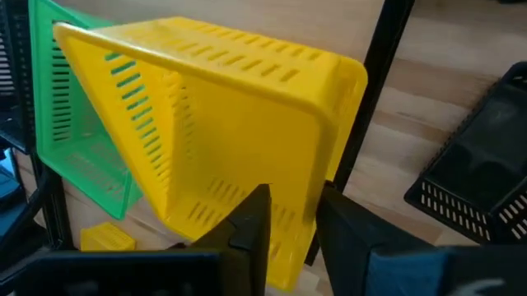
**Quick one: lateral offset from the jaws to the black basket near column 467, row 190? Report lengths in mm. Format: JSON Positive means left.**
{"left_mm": -211}

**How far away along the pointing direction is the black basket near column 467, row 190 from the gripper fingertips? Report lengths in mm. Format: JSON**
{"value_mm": 165}

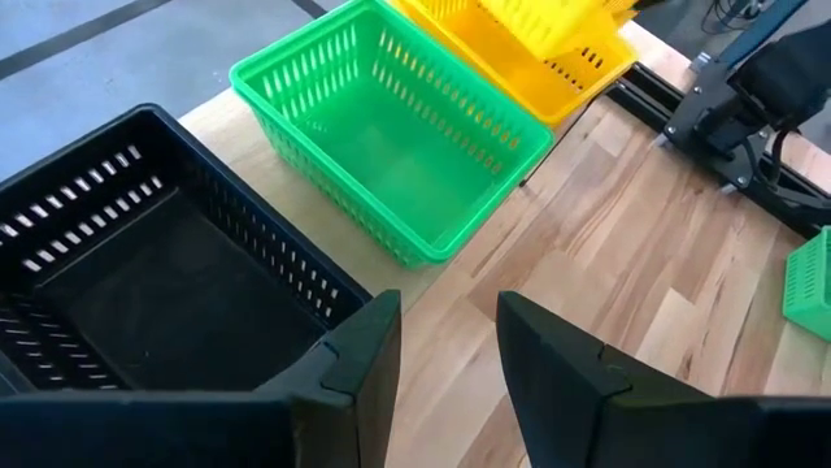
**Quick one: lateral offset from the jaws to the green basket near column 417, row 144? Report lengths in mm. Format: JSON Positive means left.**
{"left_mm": 12}

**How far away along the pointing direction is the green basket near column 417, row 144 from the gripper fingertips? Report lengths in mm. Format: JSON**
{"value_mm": 203}

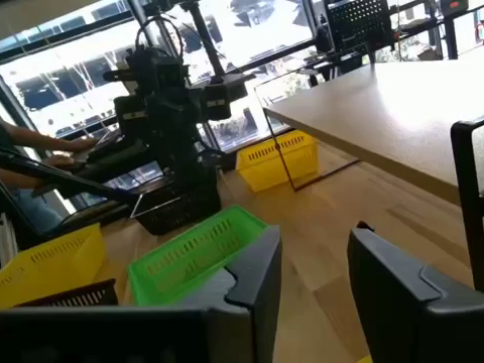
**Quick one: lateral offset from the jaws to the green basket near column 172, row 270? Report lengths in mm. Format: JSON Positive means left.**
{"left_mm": 151}

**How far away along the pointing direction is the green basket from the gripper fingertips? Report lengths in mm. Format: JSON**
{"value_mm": 248}

